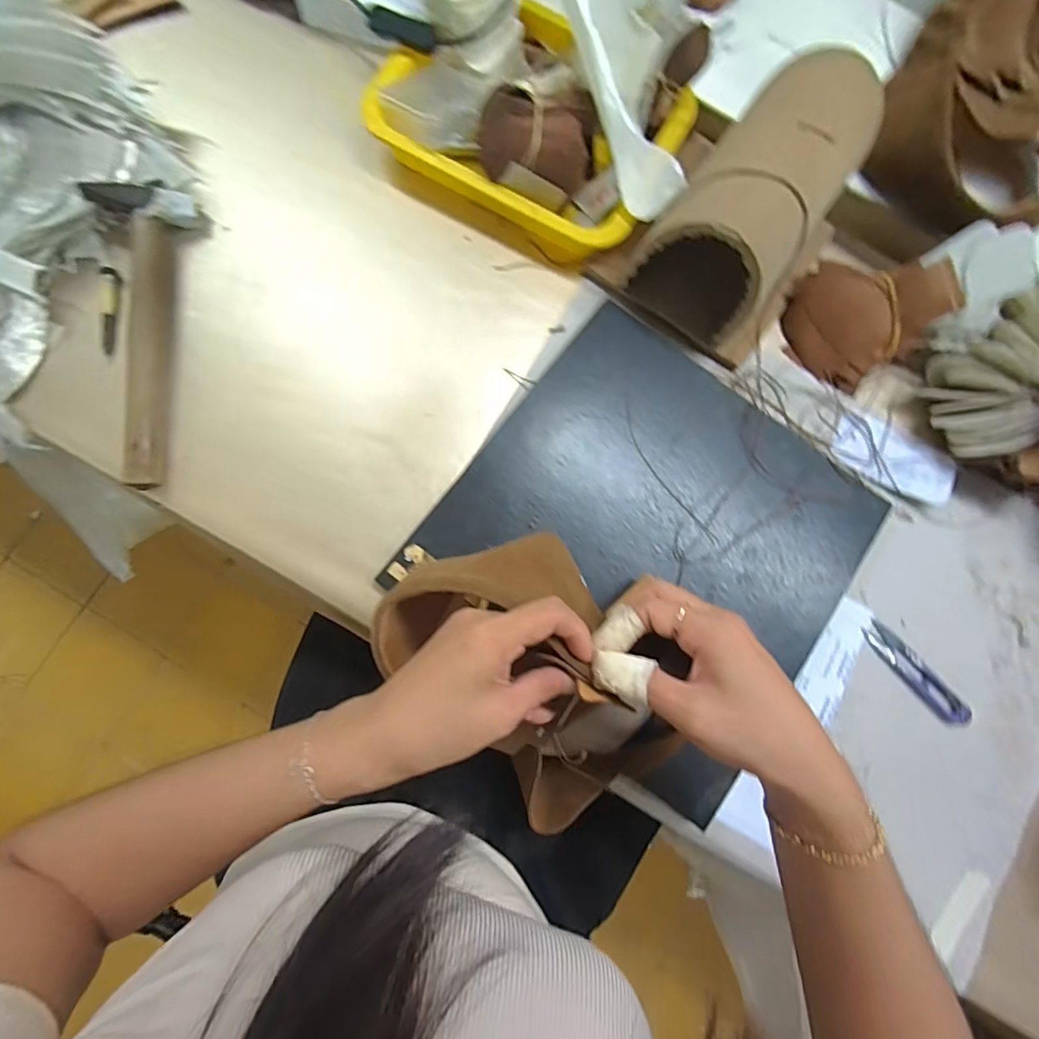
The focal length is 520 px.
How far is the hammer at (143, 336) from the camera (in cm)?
44.1
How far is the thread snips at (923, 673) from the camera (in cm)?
43.0
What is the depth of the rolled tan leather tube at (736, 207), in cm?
41.7
